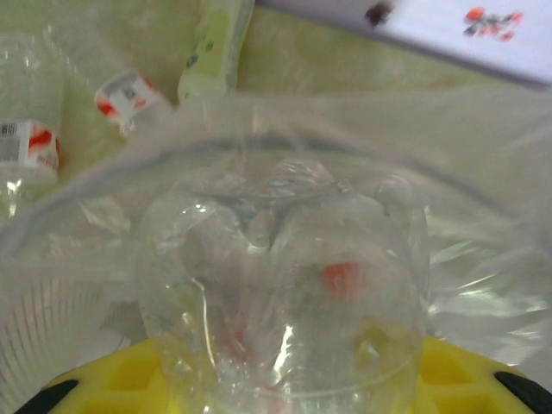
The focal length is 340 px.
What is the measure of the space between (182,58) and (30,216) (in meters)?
0.264

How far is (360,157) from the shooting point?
424 millimetres

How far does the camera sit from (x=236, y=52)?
401 mm

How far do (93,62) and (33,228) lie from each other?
21.9 cm

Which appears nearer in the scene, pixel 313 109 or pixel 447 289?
pixel 447 289

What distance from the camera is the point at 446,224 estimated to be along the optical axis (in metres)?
0.412

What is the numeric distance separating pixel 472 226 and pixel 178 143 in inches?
14.60

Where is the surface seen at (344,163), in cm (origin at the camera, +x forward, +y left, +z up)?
(42.2, -8.3, 5.5)

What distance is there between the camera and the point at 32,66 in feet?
1.366

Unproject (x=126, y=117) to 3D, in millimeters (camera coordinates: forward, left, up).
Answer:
(346, 158, 93)

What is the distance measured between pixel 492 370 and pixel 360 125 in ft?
1.318

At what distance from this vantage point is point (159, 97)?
1.184ft

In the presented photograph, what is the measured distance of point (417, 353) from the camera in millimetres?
71

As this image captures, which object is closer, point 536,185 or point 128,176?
point 128,176

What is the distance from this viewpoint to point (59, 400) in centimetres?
5.8

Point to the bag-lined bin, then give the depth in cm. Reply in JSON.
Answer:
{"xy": [483, 233], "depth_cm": 41.3}

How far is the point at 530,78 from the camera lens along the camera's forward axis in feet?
1.568

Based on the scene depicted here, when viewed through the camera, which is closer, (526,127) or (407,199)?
(407,199)
